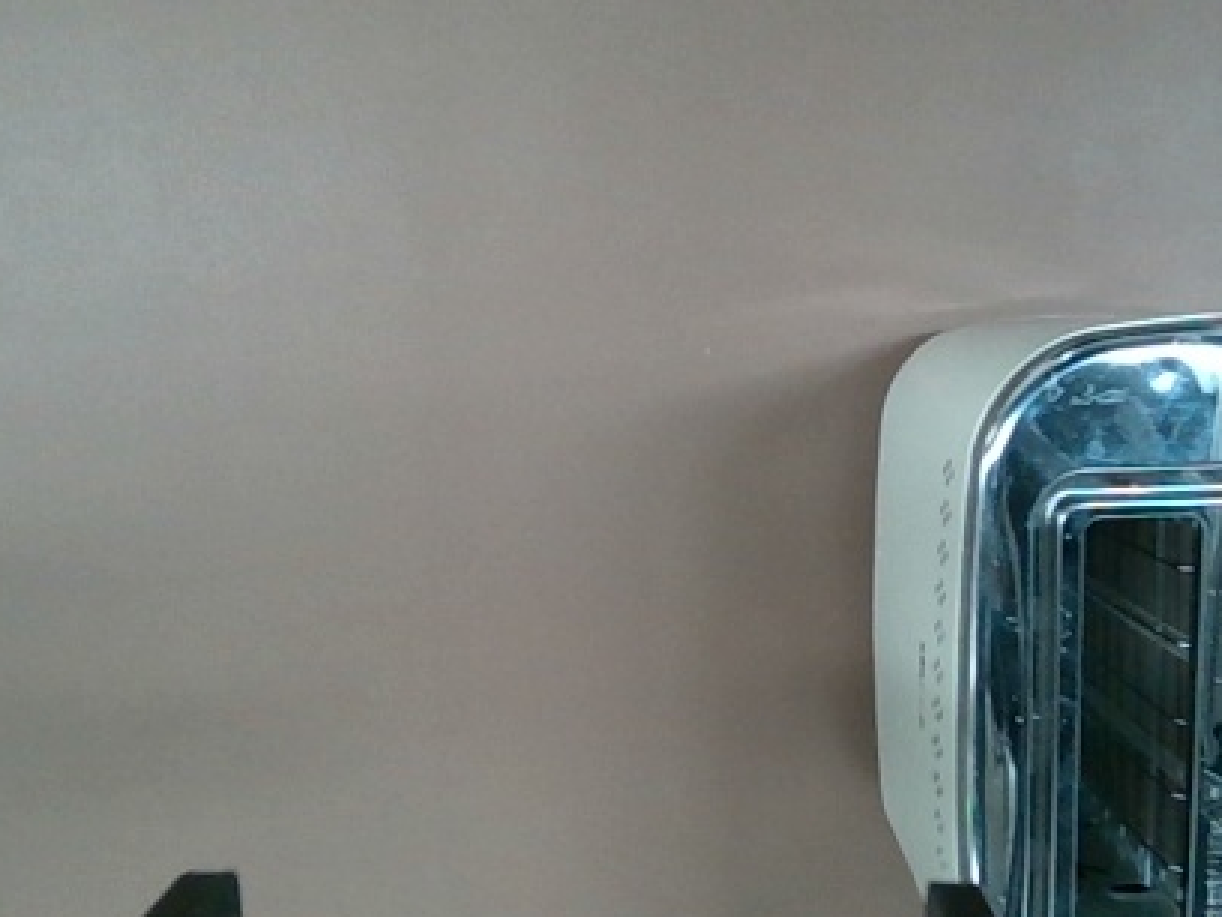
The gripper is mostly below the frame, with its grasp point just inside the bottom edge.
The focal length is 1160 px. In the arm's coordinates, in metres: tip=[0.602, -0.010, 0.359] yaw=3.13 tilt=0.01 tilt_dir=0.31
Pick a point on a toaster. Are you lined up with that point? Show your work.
Toaster: pixel (1214, 690)
Where the gripper would land: (643, 523)
Offset right in the image ≈ 0.178 m
Offset up in the image ≈ -0.028 m
Image right, in the arm's axes = (cos(yaw), sin(yaw)) = (cos(3.13), sin(3.13)) = (-1.000, 0.012)
Image up, in the arm's axes = (-sin(yaw), cos(yaw)) = (-0.012, -1.000)
Move = offset right * image right + offset up * image up = 0.178 * (-1.000, 0.012) + (-0.028) * (-0.012, -1.000) = (-0.178, 0.030) m
New position = tip + move = (0.602, -0.010) + (-0.178, 0.030) = (0.424, 0.020) m
Length of the move = sqrt((-0.178)^2 + 0.030^2) = 0.181 m
Lined up (within 0.02 m)? 0.181 >= 0.02, so no
